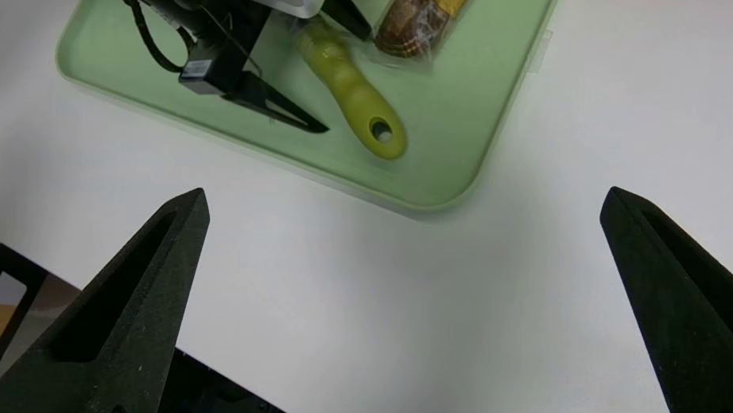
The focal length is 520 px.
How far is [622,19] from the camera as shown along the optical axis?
0.32m

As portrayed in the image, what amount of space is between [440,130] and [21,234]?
343 millimetres

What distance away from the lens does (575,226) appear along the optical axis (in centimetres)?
29.1

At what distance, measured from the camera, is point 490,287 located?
0.29 m

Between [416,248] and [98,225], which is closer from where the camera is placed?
[416,248]

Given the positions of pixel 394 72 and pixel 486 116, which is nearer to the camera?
pixel 486 116

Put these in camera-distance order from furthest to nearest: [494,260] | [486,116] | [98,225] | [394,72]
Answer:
[98,225] → [394,72] → [486,116] → [494,260]

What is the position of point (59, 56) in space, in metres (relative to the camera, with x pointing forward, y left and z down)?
(0.437, 0.262, -0.128)

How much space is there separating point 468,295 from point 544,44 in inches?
6.43

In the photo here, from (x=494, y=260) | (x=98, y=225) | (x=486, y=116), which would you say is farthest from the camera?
(x=98, y=225)

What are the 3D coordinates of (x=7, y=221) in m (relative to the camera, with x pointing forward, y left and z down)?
(0.417, 0.296, 0.013)

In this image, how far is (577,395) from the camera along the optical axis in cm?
26.7

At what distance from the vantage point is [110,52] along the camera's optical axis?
1.418ft

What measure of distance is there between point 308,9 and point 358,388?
0.679ft

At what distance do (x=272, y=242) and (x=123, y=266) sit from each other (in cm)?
24.8

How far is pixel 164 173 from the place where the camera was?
1.260ft

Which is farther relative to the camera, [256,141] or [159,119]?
[159,119]

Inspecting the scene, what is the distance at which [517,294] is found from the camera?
28.9 cm

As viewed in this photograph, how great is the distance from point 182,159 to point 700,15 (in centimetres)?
34.8

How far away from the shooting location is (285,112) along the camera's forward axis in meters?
0.33

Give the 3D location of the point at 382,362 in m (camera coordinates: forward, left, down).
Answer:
(0.300, -0.009, 0.092)

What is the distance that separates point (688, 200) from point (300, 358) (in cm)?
23.8

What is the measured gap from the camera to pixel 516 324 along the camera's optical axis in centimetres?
28.5
